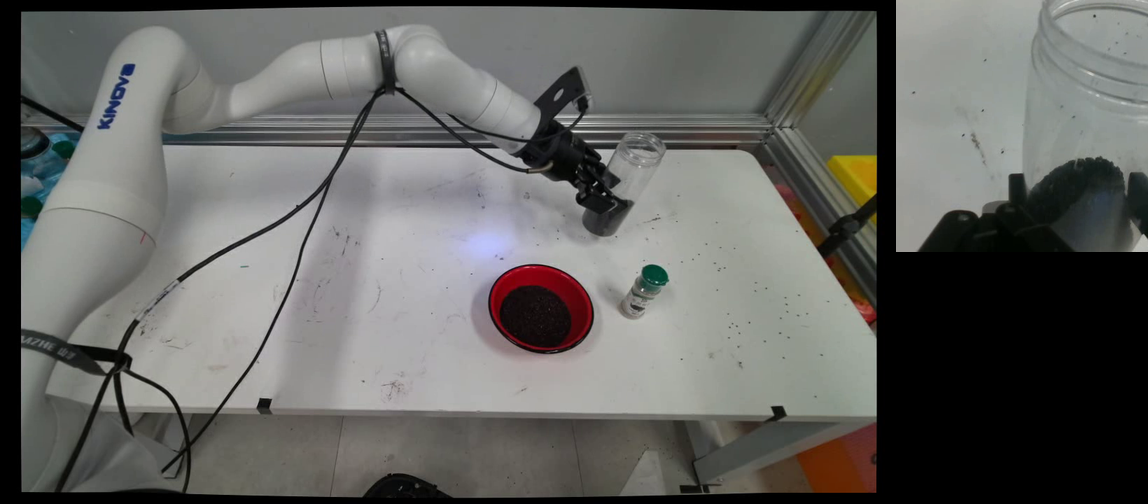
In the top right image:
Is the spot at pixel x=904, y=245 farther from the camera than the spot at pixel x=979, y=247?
Yes
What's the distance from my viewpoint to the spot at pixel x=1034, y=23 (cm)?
Approx. 48.7 cm
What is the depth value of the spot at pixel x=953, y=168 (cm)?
Approx. 34.8 cm
